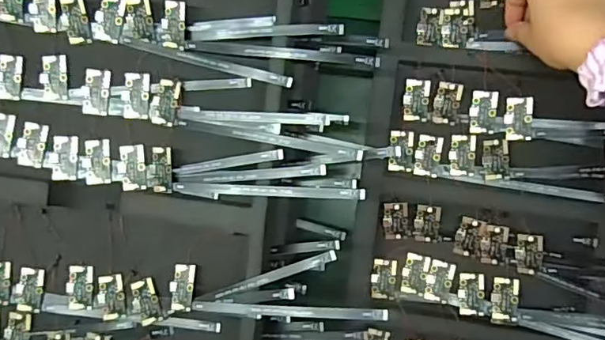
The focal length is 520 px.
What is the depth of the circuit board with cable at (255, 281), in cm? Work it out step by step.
Edge pixels: (190, 307), (339, 248)
True size ≈ 12.4 cm
Apparent size = √((339 − 190)² + (307 − 248)²) = 160 px
Depth = focal length × true size / apparent size = 520 × 12.4 / 160 = 40.3 cm
